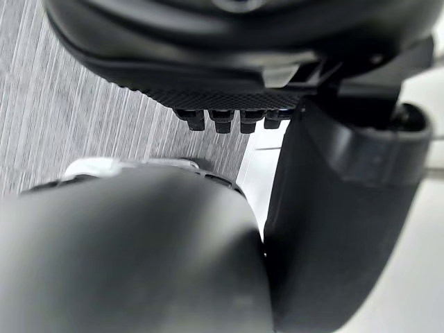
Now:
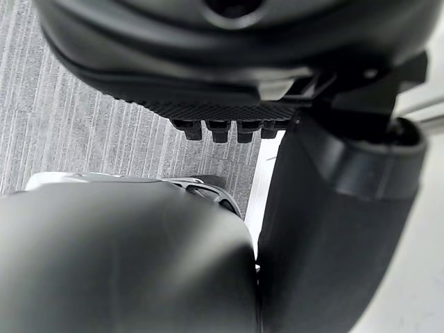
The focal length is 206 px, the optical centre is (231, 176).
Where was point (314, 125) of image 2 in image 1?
on the gripper
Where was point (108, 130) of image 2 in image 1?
[94, 101]
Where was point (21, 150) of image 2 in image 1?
out of view
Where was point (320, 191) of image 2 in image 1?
on the gripper
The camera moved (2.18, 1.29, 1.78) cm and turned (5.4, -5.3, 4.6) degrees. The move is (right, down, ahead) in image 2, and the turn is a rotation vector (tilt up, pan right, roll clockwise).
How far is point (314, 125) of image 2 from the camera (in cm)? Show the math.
Match in image 1: it moves with the camera, so can't triangulate
Depth ≈ 4.9 cm
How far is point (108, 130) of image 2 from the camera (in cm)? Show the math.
Match in image 1: (94, 101)
Lens distortion: small
Corrected for the turn = (94, 101) rotated by (-5.4, 5.3, -4.6) degrees = (119, 135)
Disparity in x = 119 - 108 = 11 px
Pixels from centre = 119 - 231 = -112 px
Depth = (focal length · move right - pixels from centre · move ahead) / disparity = (206 · 2.18 - (-112) · 1.78) / 11 = (449.08 - (-199.36)) / 11 = 648.44 / 11 = 58.9 cm
